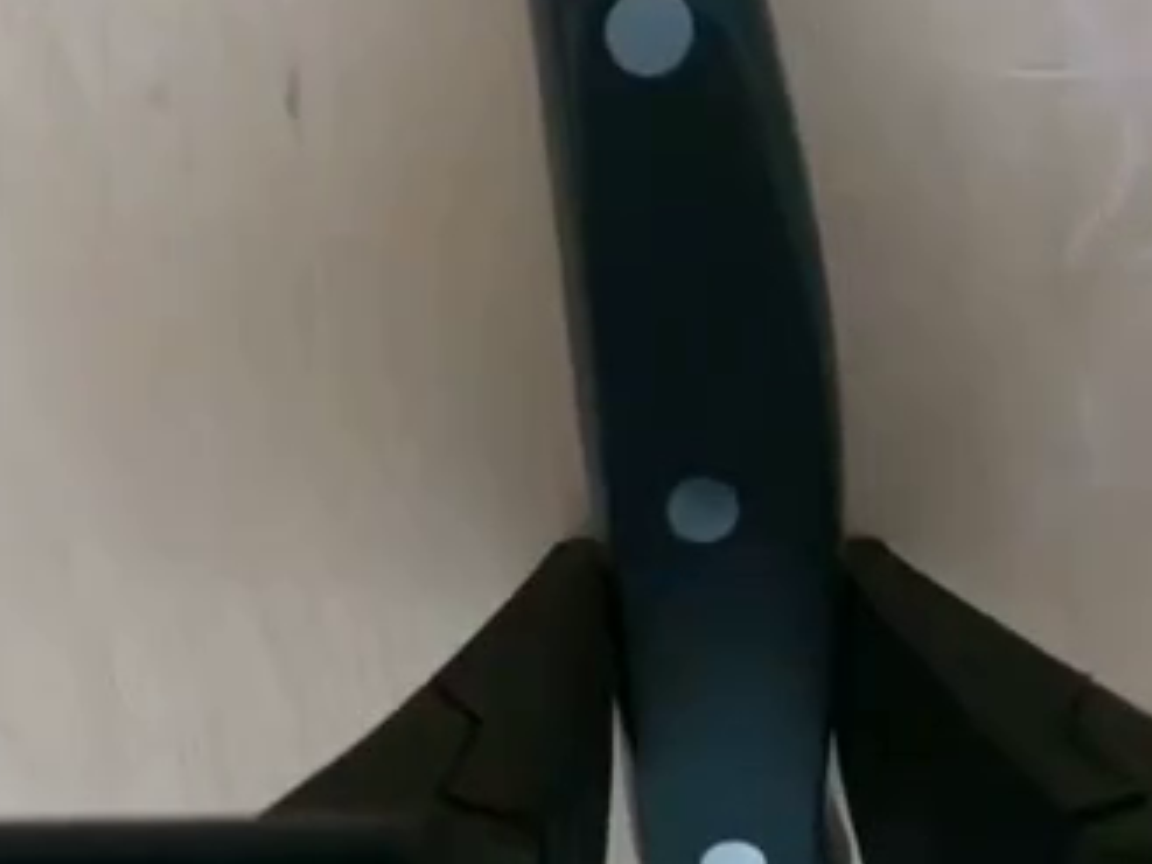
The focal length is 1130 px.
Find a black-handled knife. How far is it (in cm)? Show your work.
Location: (684, 208)
Opposite edges: (577, 374), (827, 342)
Apparent size = sqrt((827 - 577)**2 + (374 - 342)**2) = 252 px
Real size ~ 2.0 cm
Distance from the camera = focal length * real size / apparent size = 1130 * 2.0 / 252 = 9.0 cm
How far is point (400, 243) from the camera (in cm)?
9.7
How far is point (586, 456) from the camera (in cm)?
9.4
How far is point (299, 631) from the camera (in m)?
0.113
